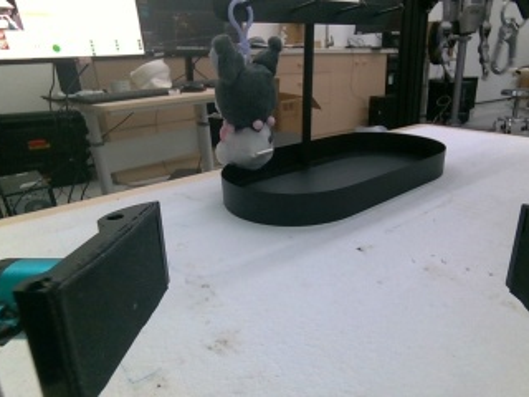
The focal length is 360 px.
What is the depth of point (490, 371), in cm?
16.3
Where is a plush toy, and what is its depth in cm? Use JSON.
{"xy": [245, 88], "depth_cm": 33.3}
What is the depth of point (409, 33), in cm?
172.8
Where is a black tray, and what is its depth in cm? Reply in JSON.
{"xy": [328, 177], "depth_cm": 42.9}
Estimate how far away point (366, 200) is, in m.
0.34
